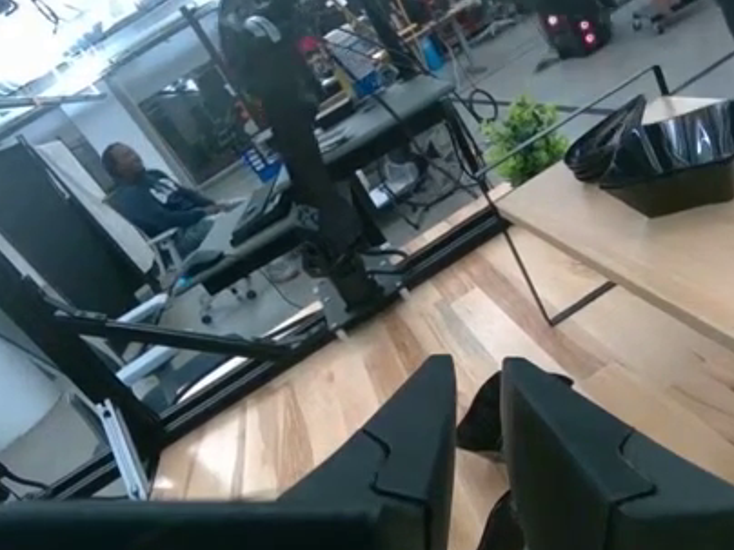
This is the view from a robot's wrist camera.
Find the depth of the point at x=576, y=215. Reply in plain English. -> The distance from the camera to the point at x=576, y=215 comes out to 0.432m.
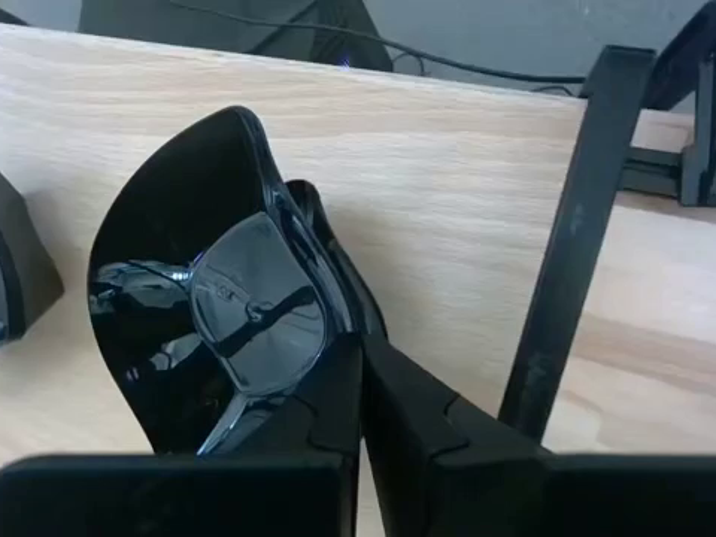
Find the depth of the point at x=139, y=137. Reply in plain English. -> The distance from the camera to the point at x=139, y=137 comes out to 0.200m.
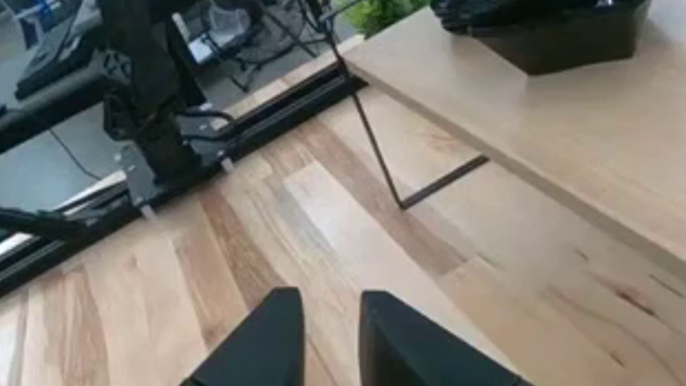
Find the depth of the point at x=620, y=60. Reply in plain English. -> The distance from the camera to the point at x=620, y=60 comes out to 0.376m.
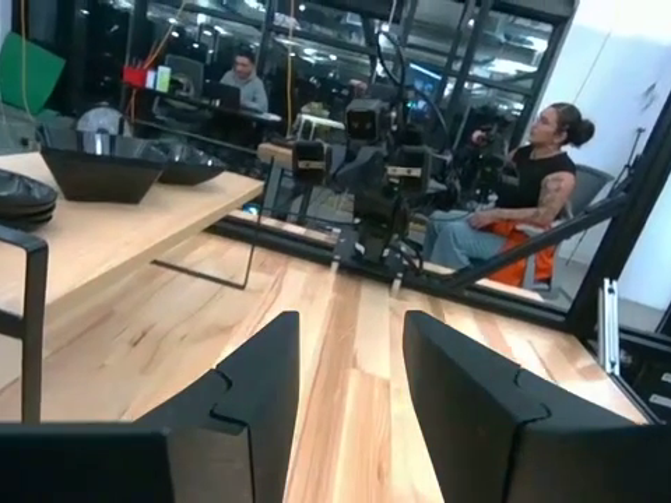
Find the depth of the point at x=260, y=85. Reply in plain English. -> The distance from the camera to the point at x=260, y=85 comes out to 3.525m.
